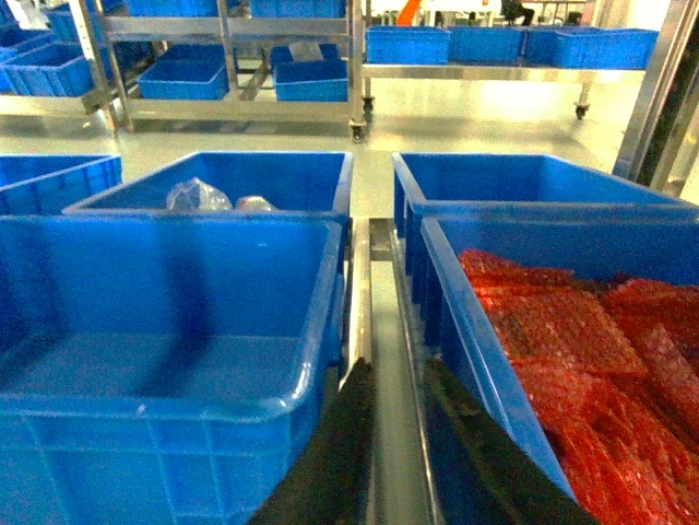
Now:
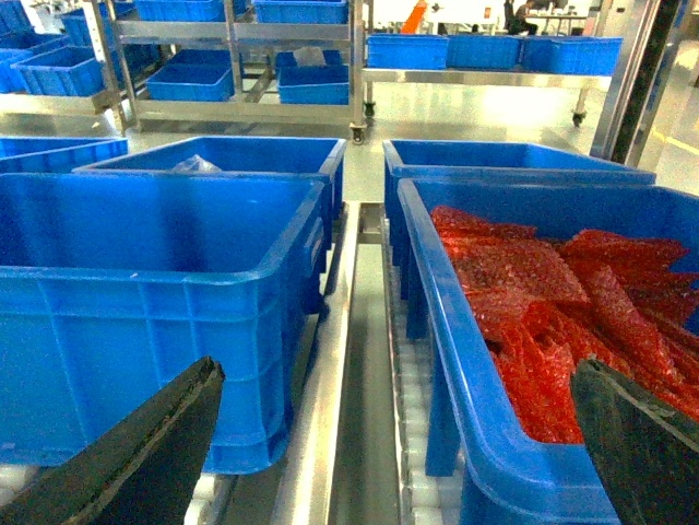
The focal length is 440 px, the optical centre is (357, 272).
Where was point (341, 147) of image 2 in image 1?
[350, 165]
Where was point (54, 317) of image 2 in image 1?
[44, 453]
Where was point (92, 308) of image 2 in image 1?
[91, 445]
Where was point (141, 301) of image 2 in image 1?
[150, 434]
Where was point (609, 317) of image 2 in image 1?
[670, 391]
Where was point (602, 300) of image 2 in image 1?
[659, 368]
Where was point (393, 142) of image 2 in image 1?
[404, 158]
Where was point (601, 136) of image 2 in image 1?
[628, 149]
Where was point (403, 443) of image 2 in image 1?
out of view
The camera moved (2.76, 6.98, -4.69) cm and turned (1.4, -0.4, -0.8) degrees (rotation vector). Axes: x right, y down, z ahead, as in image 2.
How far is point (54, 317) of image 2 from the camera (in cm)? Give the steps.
In image 1: (44, 453)
Lens distortion: small
Without the rotation = (44, 453) rotated by (-1.4, 0.4, 0.8) degrees = (43, 460)
Disparity in y = 460 - 317 = 143 px
Pixels from centre = 460 - 272 = 188 px
Depth = (focal length * move down - pixels from centre * move ahead) / disparity = (440 * 6.98 - 188 * (-4.69)) / 143 = (3071.2 - (-881.72)) / 143 = 3952.92 / 143 = 27.6 cm
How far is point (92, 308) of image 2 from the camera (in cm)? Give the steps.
In image 1: (91, 445)
Lens distortion: small
Without the rotation = (91, 445) rotated by (-1.4, 0.4, 0.8) degrees = (90, 453)
Disparity in y = 453 - 308 = 145 px
Pixels from centre = 453 - 272 = 181 px
Depth = (focal length * move down - pixels from centre * move ahead) / disparity = (440 * 6.98 - 181 * (-4.69)) / 145 = (3071.2 - (-848.89)) / 145 = 3920.09 / 145 = 27.0 cm
